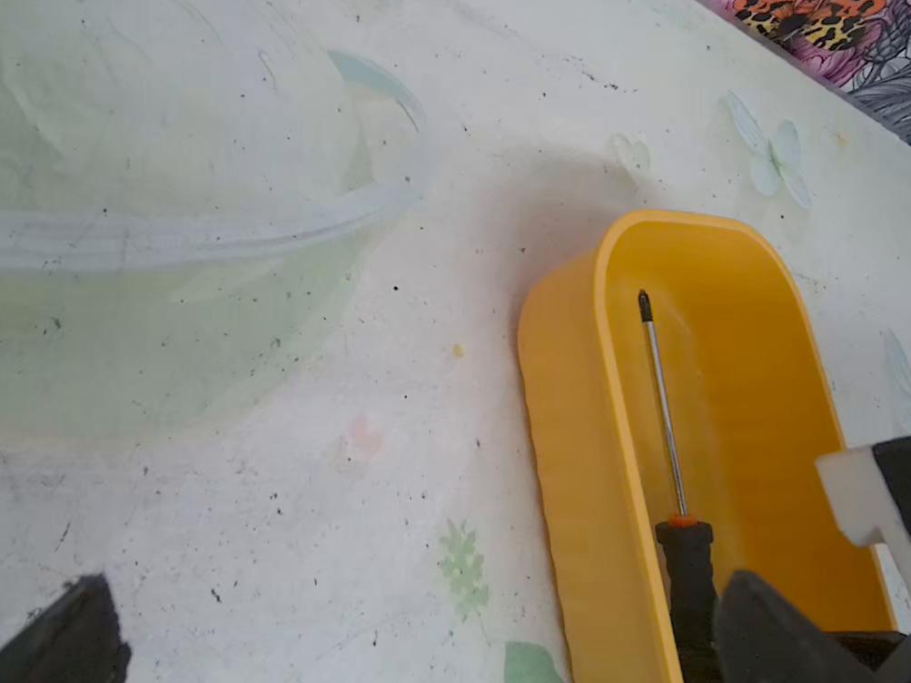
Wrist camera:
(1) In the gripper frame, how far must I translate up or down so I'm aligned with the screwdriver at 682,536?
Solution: Down: 13.8 centimetres
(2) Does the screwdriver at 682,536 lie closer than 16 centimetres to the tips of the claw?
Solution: No
